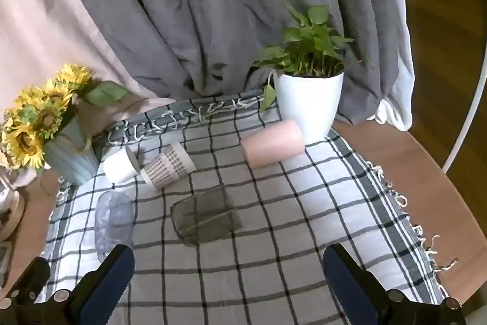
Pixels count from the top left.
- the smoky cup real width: 0.106 metres
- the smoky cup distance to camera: 0.377 metres
